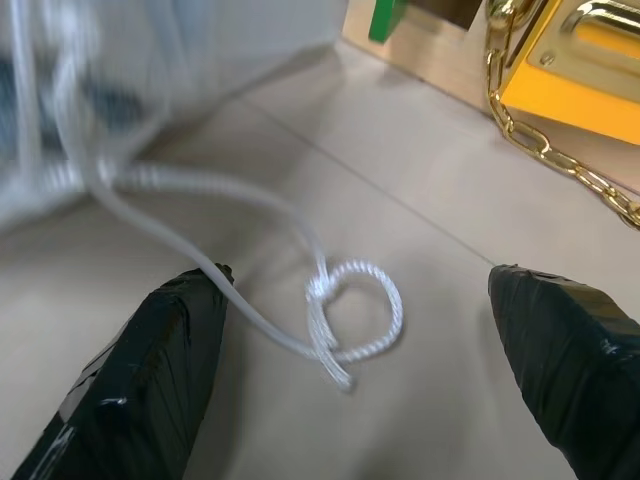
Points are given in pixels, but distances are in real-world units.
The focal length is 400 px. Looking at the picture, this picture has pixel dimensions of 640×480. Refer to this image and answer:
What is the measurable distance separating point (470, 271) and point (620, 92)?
0.108 meters

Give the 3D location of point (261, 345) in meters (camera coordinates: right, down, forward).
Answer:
(-0.014, 0.026, 0.100)

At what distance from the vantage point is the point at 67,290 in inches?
3.75

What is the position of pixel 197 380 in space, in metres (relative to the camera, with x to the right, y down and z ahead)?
(-0.022, 0.026, 0.074)

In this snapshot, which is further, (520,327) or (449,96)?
(449,96)

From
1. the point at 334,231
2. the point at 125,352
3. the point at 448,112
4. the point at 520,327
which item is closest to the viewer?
the point at 125,352

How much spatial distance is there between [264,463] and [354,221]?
0.079 metres

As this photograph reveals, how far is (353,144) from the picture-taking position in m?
0.170

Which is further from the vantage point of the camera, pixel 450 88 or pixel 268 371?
pixel 450 88

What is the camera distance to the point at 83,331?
0.298ft

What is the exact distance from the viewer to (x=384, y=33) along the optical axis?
0.199 metres

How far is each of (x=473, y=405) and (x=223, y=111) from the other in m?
0.138

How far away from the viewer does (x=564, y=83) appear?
0.166m

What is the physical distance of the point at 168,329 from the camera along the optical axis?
0.217 ft

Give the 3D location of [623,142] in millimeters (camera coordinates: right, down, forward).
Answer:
(145, -47, 185)

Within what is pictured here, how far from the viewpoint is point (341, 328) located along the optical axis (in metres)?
0.107

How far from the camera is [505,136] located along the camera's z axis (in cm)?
20.6

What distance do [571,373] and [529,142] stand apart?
0.550 ft

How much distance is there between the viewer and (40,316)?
0.299 ft

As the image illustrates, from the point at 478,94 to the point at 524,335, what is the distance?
0.567 ft

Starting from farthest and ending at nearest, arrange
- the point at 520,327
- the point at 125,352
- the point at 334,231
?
the point at 334,231 → the point at 520,327 → the point at 125,352

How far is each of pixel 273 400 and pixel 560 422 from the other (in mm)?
58

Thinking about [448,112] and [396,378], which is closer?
[396,378]
